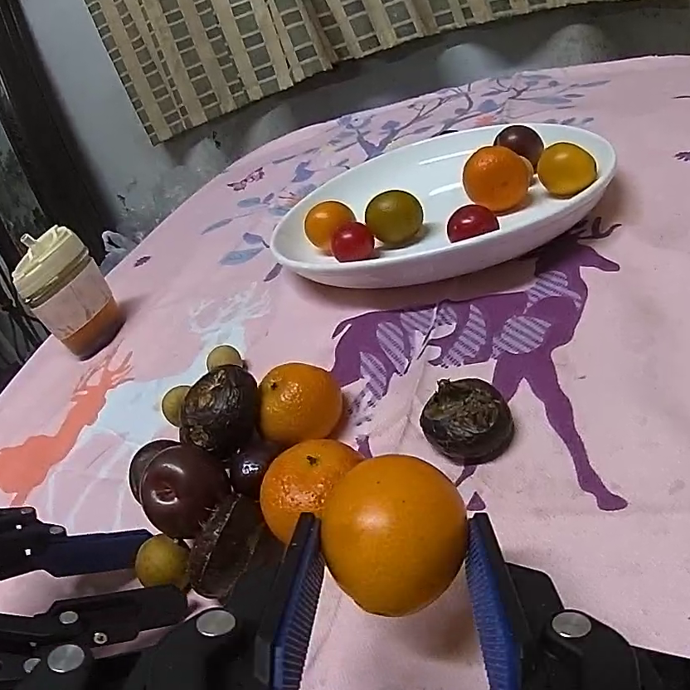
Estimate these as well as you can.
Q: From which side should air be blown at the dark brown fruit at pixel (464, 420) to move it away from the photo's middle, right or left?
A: Left
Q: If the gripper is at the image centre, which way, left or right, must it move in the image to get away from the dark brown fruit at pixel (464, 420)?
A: Left
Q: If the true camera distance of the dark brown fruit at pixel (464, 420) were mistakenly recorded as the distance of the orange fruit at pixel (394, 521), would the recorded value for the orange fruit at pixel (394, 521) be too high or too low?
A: Too high
